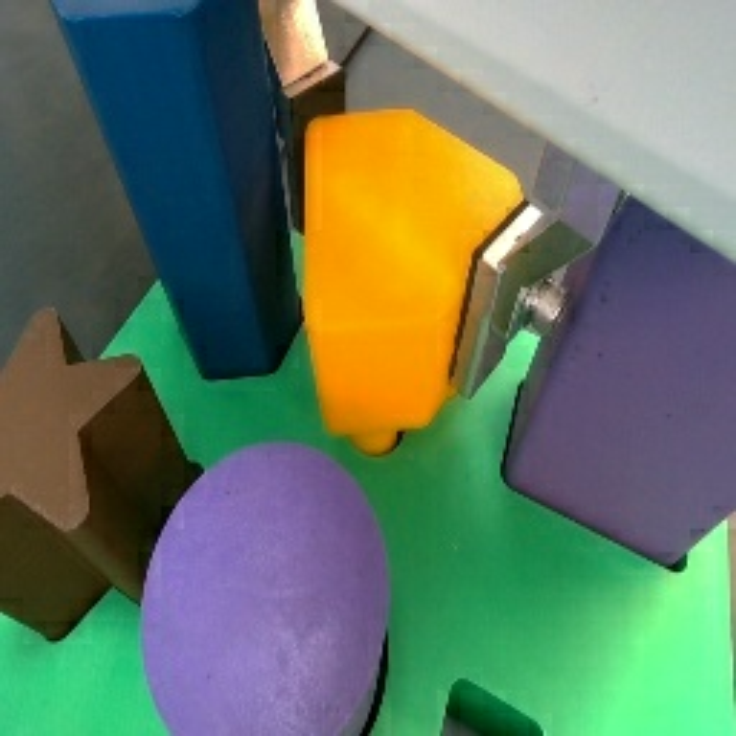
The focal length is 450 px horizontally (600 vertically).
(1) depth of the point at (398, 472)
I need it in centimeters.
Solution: 15.8 cm
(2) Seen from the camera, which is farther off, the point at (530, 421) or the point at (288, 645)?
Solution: the point at (530, 421)
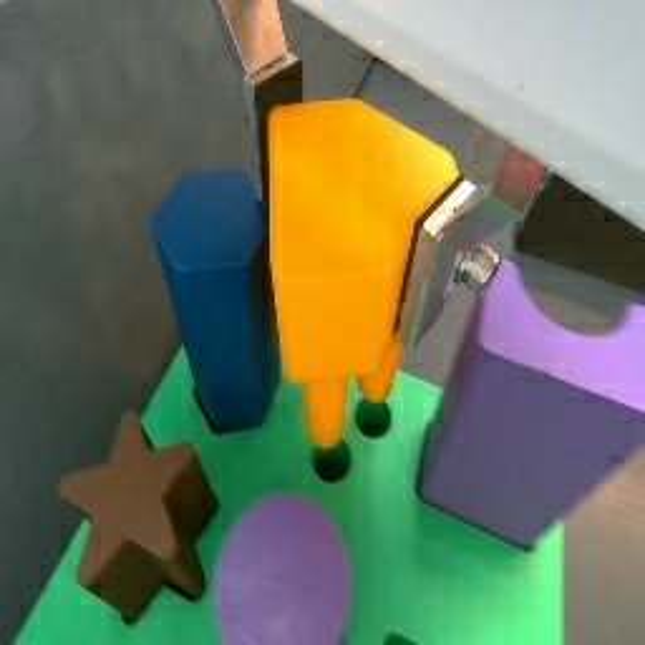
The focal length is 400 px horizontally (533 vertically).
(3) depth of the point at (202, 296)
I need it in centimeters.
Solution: 15.7 cm
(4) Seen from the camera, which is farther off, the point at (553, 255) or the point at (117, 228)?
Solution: the point at (553, 255)
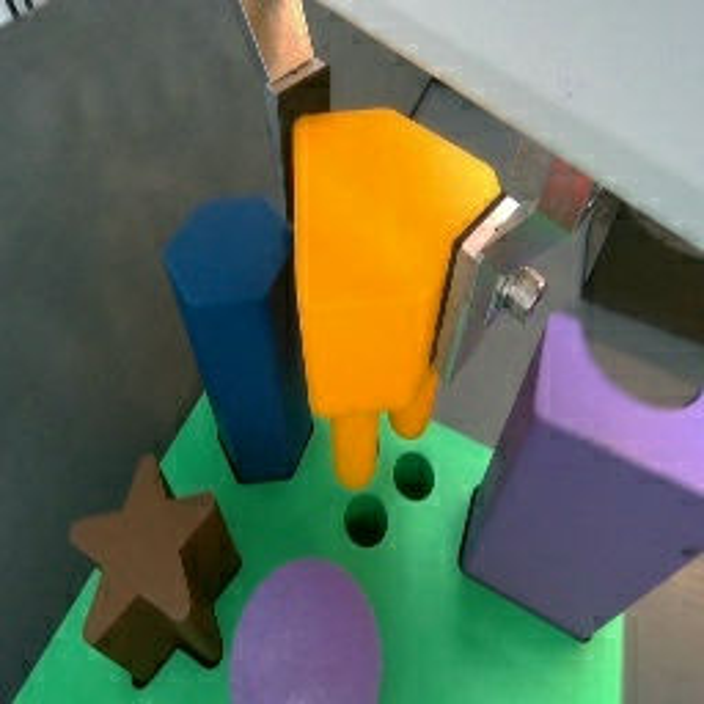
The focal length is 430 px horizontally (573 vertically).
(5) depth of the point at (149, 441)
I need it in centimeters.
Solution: 25.7 cm
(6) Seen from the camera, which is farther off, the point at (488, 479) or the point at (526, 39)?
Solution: the point at (488, 479)
